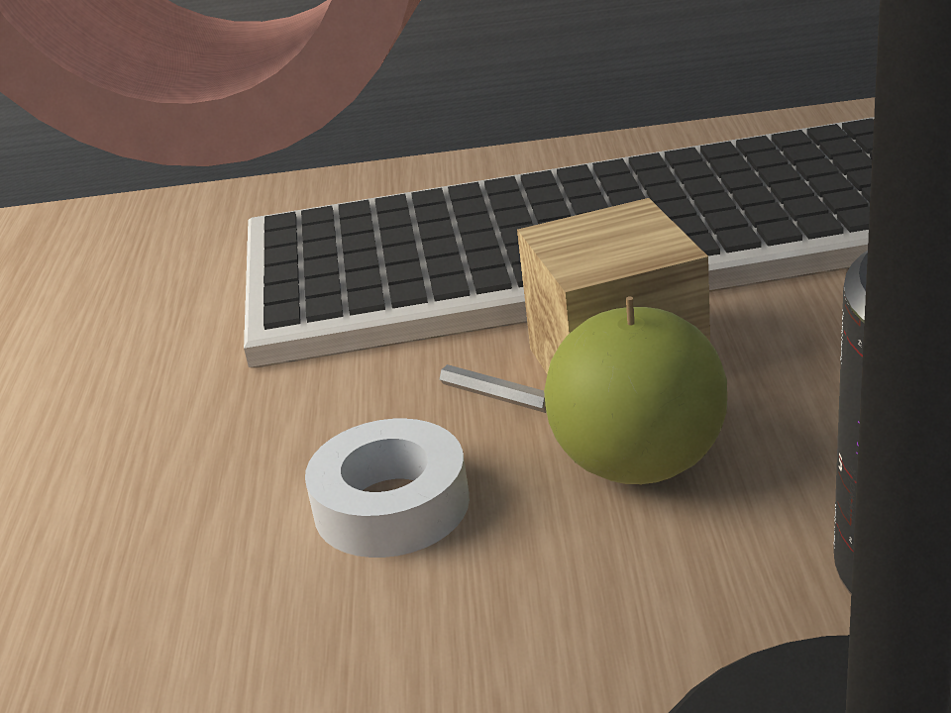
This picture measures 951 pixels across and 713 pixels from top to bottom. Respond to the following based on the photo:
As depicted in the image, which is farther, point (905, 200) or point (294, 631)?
point (294, 631)

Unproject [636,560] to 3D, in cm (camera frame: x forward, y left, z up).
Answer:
(45.2, -5.5, -7.0)

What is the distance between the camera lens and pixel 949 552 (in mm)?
281

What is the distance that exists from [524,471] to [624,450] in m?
0.06

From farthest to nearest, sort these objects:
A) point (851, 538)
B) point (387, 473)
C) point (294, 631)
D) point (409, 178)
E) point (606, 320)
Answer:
1. point (409, 178)
2. point (387, 473)
3. point (606, 320)
4. point (294, 631)
5. point (851, 538)

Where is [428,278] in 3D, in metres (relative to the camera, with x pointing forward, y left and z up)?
(0.609, 0.022, 0.036)

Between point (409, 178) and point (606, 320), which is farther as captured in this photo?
point (409, 178)

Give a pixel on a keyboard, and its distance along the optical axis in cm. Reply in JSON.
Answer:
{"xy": [473, 245], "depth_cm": 62.5}

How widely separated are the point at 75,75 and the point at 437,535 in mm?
250

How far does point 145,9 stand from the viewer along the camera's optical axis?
29.3 centimetres

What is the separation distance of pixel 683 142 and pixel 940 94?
0.52 m

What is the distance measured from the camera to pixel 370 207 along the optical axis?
68.0 cm

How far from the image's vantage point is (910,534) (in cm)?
27.8

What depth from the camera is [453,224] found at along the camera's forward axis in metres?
0.65

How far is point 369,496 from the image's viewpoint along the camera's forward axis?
46.8 cm

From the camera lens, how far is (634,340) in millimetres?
458

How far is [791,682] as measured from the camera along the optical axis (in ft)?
1.25

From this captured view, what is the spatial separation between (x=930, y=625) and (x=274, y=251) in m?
0.42
